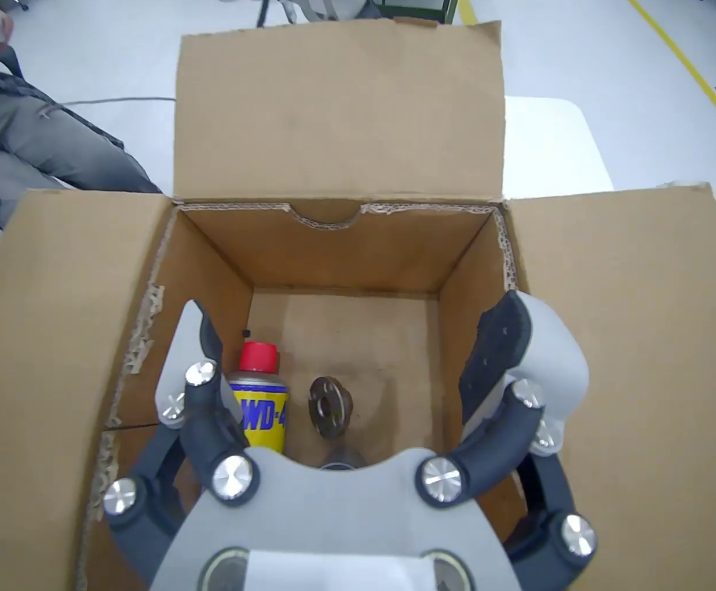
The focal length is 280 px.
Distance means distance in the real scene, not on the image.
Point (66, 463) lies at a distance from point (388, 282) of about 27 centimetres.
Of point (186, 327) and point (66, 463), the one in front from the camera's view is point (186, 327).
From the lens, point (219, 322) is about 25 centimetres away.
Given point (96, 533) and point (530, 33), the farther one from the lens is point (530, 33).
